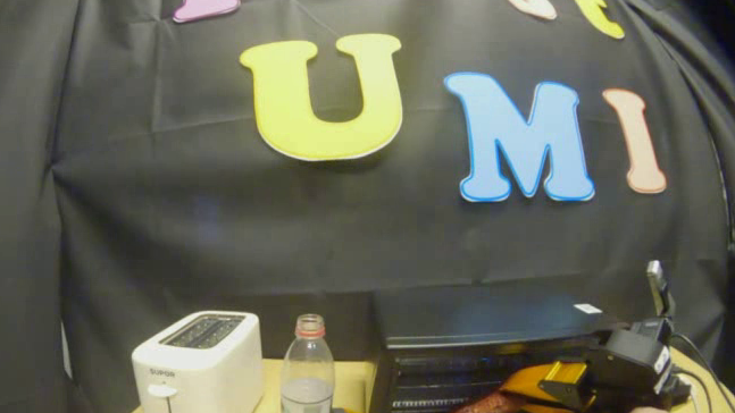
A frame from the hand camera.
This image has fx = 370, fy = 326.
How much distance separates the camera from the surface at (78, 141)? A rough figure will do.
68 cm
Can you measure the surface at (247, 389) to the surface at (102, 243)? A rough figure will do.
54 cm
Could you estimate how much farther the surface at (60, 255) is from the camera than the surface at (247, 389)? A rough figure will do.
16 cm
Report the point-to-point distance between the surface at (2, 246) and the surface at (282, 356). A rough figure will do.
66 cm
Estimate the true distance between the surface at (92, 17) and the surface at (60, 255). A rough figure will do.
81 cm
